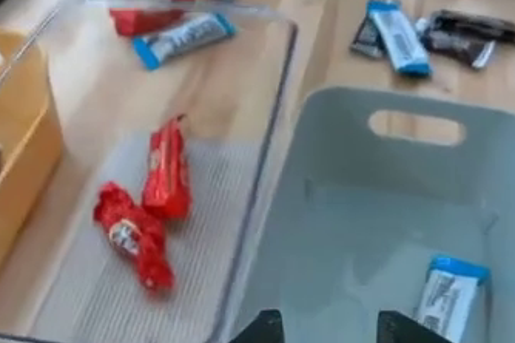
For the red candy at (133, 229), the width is 3.0 centimetres.
